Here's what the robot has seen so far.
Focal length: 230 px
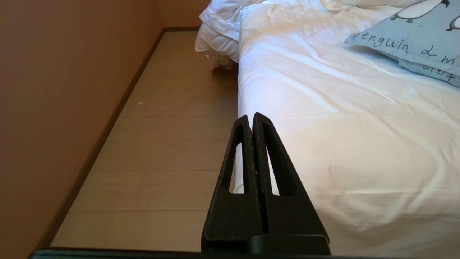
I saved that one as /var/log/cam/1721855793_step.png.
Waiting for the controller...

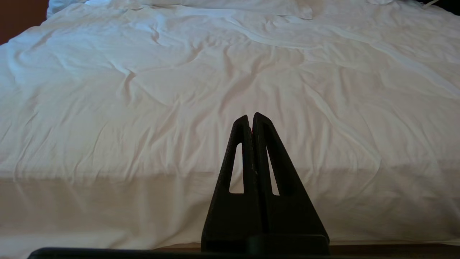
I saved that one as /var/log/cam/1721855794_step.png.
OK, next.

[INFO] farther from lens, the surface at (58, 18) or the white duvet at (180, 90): The surface at (58, 18)
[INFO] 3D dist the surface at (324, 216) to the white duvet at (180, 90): 39.7 centimetres
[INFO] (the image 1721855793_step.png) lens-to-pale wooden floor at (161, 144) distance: 119.6 centimetres
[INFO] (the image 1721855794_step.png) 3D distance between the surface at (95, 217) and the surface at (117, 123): 20.5 centimetres
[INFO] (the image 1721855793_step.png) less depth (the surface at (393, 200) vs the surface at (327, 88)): The surface at (393, 200)
